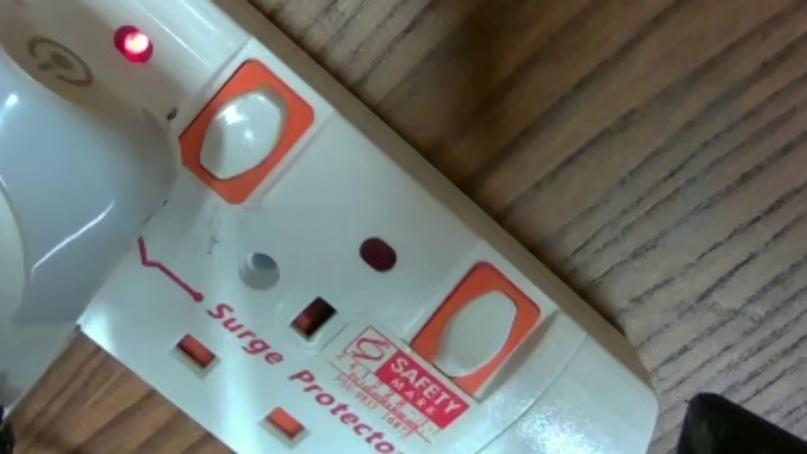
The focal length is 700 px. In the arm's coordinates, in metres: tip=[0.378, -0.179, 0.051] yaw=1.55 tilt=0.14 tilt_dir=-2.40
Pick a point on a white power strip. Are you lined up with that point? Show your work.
White power strip: pixel (328, 306)
Where the gripper would land: (359, 313)
Gap right in the image ≈ -0.006 m
Gap up in the image ≈ 0.001 m
Image right, in the arm's axes = (cos(yaw), sin(yaw)) = (cos(1.55), sin(1.55)) = (0.021, 1.000)
Image up, in the arm's axes = (-sin(yaw), cos(yaw)) = (-1.000, 0.021)
Move = gap right × image right + gap up × image up = -0.006 × (0.021, 1.000) + 0.001 × (-1.000, 0.021) = (-0.001, -0.006) m
Target = tip + move = (0.378, -0.179) + (-0.001, -0.006) = (0.377, -0.185) m
Length of the move = √((-0.001)² + (-0.006)²) = 0.006 m
Lined up (within 0.02 m)? 0.006 < 0.02, so yes
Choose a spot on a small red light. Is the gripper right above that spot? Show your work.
Small red light: pixel (130, 41)
Where the gripper would land: (359, 313)
Gap right in the image ≈ -0.038 m
Gap up in the image ≈ 0.046 m
Image right, in the arm's axes = (cos(yaw), sin(yaw)) = (cos(1.55), sin(1.55)) = (0.021, 1.000)
Image up, in the arm's axes = (-sin(yaw), cos(yaw)) = (-1.000, 0.021)
Move = gap right × image right + gap up × image up = -0.038 × (0.021, 1.000) + 0.046 × (-1.000, 0.021) = (-0.047, -0.037) m
Target = tip + move = (0.378, -0.179) + (-0.047, -0.037) = (0.331, -0.216) m
Length of the move = √((-0.047)² + (-0.037)²) = 0.060 m
Lined up (within 0.02 m)? 0.060 ≥ 0.02, so no
